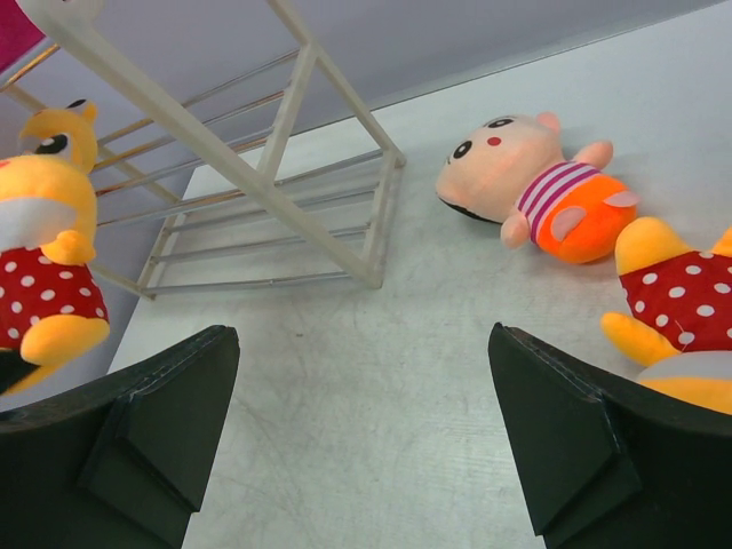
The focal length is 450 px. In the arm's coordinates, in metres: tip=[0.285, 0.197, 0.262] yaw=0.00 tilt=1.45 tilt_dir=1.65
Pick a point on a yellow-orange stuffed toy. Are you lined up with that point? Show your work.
Yellow-orange stuffed toy: at (54, 319)
Spot straight below the gripper: (549, 454)
Error right in the image ≈ -0.264 m
Error up in the image ≈ 0.076 m
Image right, in the arm's axes = (cos(yaw), sin(yaw)) = (cos(0.00), sin(0.00)) = (1.000, 0.000)
Image up, in the arm's axes = (-sin(yaw), cos(yaw)) = (0.000, 1.000)
Move = error right * image right + error up * image up = -0.264 * (1.000, 0.000) + 0.076 * (0.000, 1.000) = (-0.264, 0.076) m
Goal = tip + move = (0.285, 0.197) + (-0.264, 0.076) = (0.021, 0.273) m
Distance to move = sqrt((-0.264)^2 + 0.076^2) = 0.275 m
Lined up (within 0.02 m)? 0.275 >= 0.02, so no
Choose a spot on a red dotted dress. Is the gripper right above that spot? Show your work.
Red dotted dress: at (679, 296)
Spot straight below the gripper: (549, 454)
Error right in the image ≈ 0.111 m
Error up in the image ≈ 0.075 m
Image right, in the arm's axes = (cos(yaw), sin(yaw)) = (cos(0.00), sin(0.00)) = (1.000, 0.000)
Image up, in the arm's axes = (-sin(yaw), cos(yaw)) = (0.000, 1.000)
Move = error right * image right + error up * image up = 0.111 * (1.000, 0.000) + 0.075 * (0.000, 1.000) = (0.111, 0.075) m
Goal = tip + move = (0.285, 0.197) + (0.111, 0.075) = (0.396, 0.272) m
Distance to move = sqrt(0.111^2 + 0.075^2) = 0.134 m
Lined up (within 0.02 m)? 0.134 >= 0.02, so no
